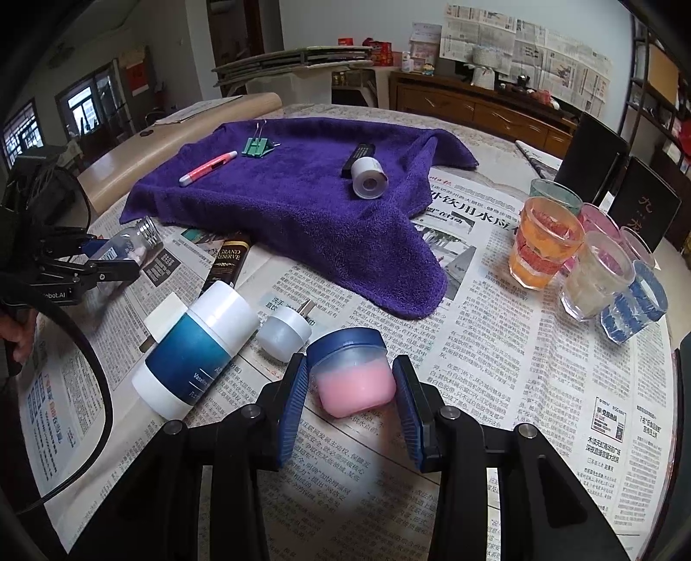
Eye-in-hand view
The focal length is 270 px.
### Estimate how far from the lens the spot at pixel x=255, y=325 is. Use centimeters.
13.1 centimeters

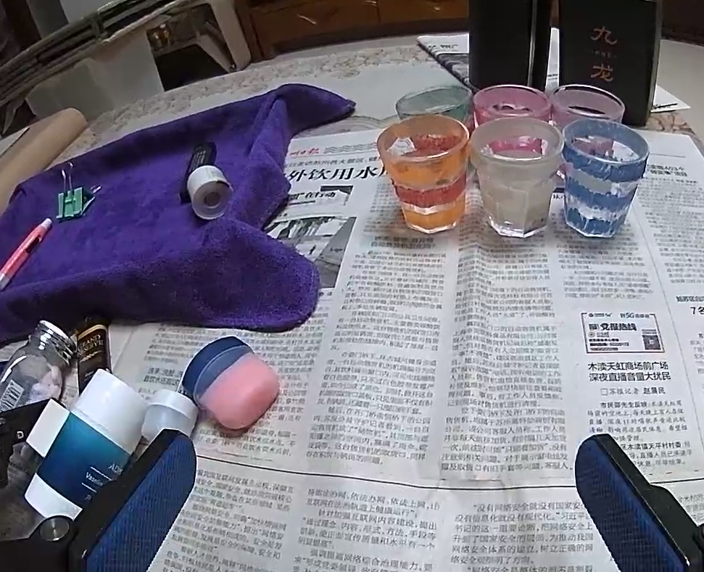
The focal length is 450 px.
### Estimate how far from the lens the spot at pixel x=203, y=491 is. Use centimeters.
16.9 centimeters

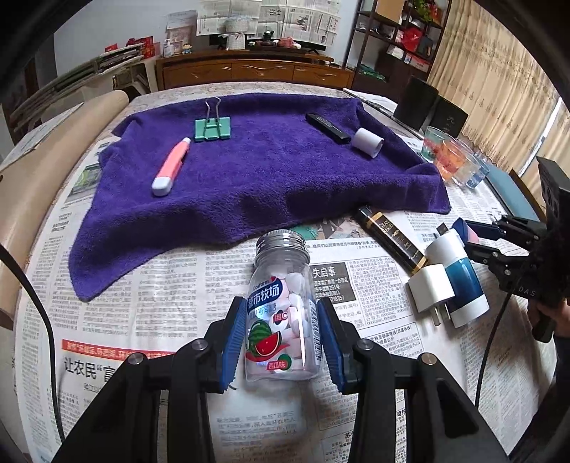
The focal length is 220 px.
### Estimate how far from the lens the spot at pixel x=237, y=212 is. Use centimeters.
13.6 centimeters

